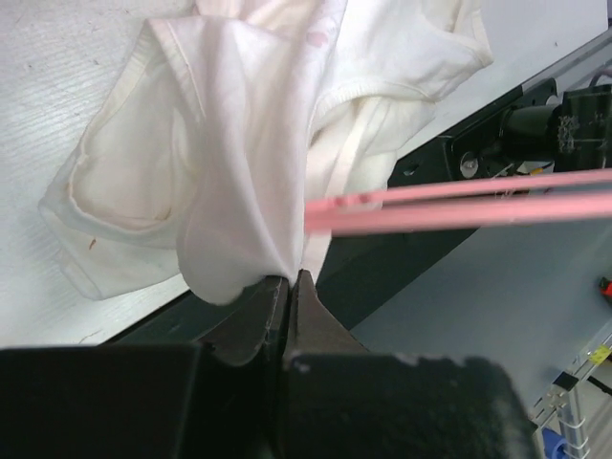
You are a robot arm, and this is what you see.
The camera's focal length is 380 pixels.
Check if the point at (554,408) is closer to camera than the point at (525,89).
no
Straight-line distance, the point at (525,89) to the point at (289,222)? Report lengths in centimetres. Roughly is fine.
~46 centimeters
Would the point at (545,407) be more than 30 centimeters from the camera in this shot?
yes
